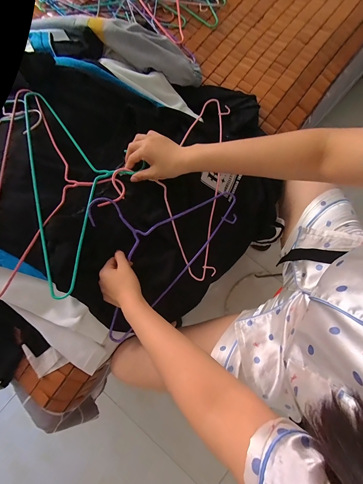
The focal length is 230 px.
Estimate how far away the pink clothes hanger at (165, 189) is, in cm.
48.3
